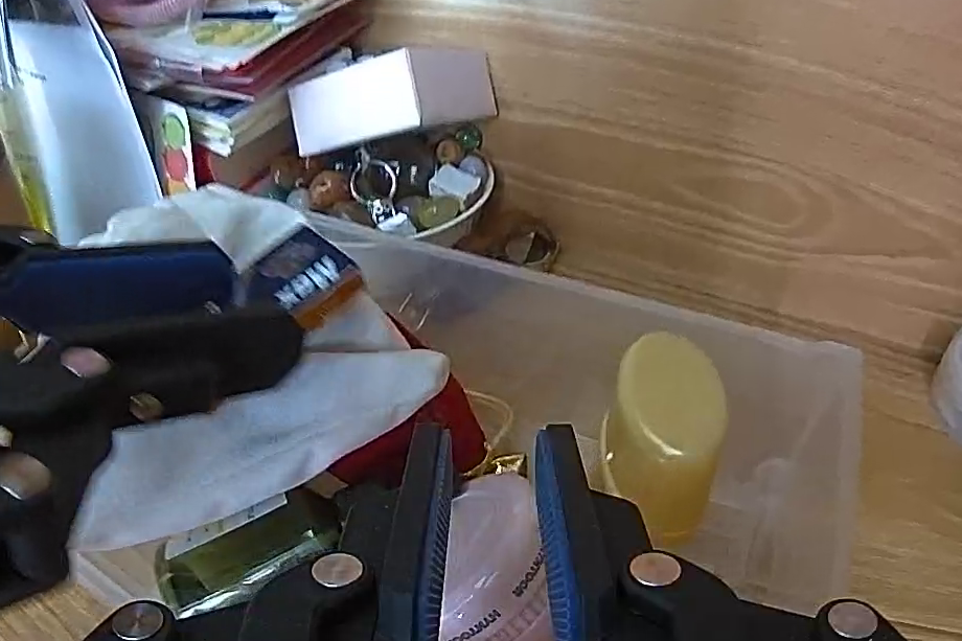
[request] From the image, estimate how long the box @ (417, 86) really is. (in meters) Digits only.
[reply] 0.096
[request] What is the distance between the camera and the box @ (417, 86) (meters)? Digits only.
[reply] 0.257
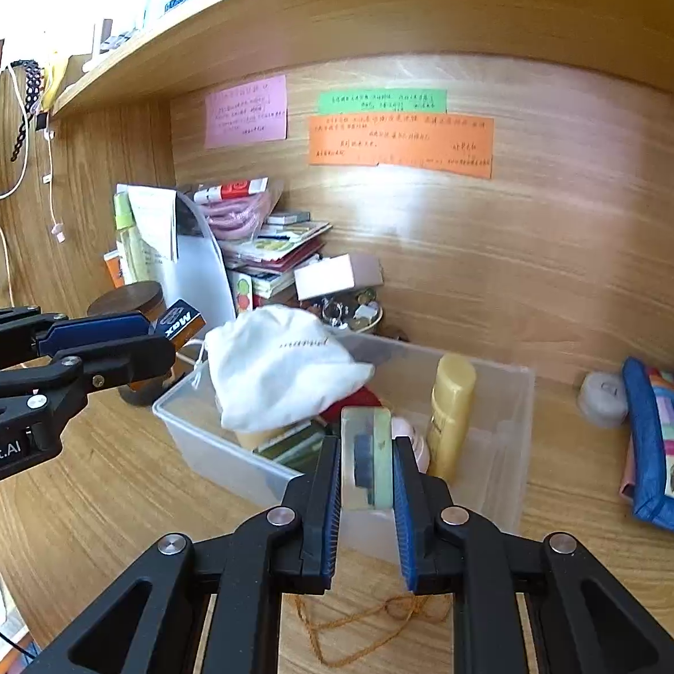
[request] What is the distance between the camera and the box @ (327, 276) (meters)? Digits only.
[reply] 0.354
